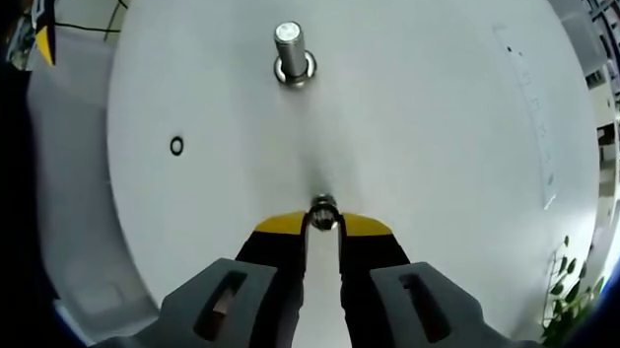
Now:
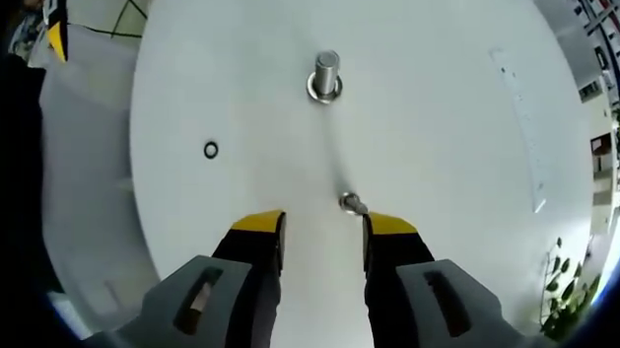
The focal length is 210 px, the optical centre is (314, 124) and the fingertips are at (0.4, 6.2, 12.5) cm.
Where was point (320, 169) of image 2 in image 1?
[291, 164]
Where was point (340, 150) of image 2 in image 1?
[317, 141]
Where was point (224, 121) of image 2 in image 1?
[191, 114]
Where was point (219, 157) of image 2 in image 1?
[184, 153]
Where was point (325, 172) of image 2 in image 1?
[298, 167]
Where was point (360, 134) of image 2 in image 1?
[341, 122]
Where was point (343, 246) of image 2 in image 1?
[318, 251]
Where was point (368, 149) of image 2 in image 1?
[350, 139]
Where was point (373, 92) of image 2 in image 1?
[359, 73]
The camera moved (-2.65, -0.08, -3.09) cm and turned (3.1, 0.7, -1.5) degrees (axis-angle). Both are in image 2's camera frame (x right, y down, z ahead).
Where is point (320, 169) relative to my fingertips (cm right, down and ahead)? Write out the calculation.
Match in image 1: (291, 164)
Lens distortion: small
Corrected for the turn = (291, 164) rotated by (-3.1, -0.7, 1.5) degrees = (287, 175)
Disparity in x = 287 - 320 = -33 px
Pixels from centre = 287 - 314 = -27 px
Depth = (focal length * move right - pixels from centre * move ahead) / disparity = (210 * (-2.65) - (-27) * (-3.09)) / (-33) = (-556.5 - 83.43) / (-33) = -639.93 / (-33) = 19.4 cm
Right of the camera = (x - centre x) * depth / focal length = (320 - 314) * 19.4 / 210 = 0.6 cm
Down from the camera = (y - centre y) * depth / focal length = (169 - 124) * 19.4 / 210 = 4.2 cm
From the fingertips = (right, down, depth) - fingertips = (0.6, 4.2, 19.4) - (0.4, 6.2, 12.5) = (0.2, -2.0, 6.9) cm
Would closing now pinch that exact spot? no
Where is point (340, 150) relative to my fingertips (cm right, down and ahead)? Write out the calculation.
Match in image 1: (317, 141)
Lens distortion: small
Corrected for the turn = (317, 141) rotated by (-3.1, -0.7, 1.5) degrees = (314, 153)
Disparity in x = 314 - 340 = -26 px
Pixels from centre = 314 - 314 = 0 px
Depth = (focal length * move right - pixels from centre * move ahead) / disparity = (210 * (-2.65) - 0 * (-3.09)) / (-26) = (-556.5 - 0) / (-26) = -556.5 / (-26) = 21.4 cm
Right of the camera = (x - centre x) * depth / focal length = (340 - 314) * 21.4 / 210 = 2.6 cm
Down from the camera = (y - centre y) * depth / focal length = (150 - 124) * 21.4 / 210 = 2.6 cm
From the fingertips = (right, down, depth) - fingertips = (2.6, 2.6, 21.4) - (0.4, 6.2, 12.5) = (2.2, -3.6, 8.9) cm
Would closing now pinch that exact spot? no
